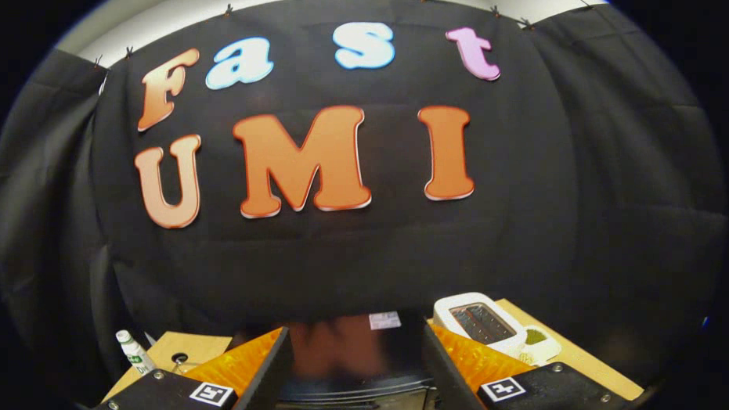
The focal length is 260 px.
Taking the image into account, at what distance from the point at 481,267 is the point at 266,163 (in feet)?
2.265

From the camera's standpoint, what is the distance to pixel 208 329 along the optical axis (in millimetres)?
657

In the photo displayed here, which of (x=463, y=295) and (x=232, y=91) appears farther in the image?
(x=232, y=91)

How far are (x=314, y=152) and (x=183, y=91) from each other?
52.9 centimetres

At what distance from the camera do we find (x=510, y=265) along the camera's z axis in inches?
27.54

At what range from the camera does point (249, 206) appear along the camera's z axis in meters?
0.626

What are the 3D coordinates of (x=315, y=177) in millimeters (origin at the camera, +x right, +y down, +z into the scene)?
(-121, -82, 636)

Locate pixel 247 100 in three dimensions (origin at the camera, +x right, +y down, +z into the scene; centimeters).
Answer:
(-32.1, -34.4, 61.1)

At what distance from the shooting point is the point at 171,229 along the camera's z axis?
0.623 m

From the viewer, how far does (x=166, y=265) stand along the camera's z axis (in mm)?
633

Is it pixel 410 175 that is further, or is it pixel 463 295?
pixel 410 175

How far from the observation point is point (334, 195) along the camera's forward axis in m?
0.641

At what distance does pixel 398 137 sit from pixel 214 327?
2.913 ft

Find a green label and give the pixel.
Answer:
(135,353)

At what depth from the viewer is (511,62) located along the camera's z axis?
2.197 feet

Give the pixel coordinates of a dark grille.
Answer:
(481, 321)

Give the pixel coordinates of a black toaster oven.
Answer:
[354,384]

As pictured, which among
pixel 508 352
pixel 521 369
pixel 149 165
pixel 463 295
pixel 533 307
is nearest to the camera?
pixel 521 369

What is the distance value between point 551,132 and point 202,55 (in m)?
1.228

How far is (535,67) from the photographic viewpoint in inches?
26.54
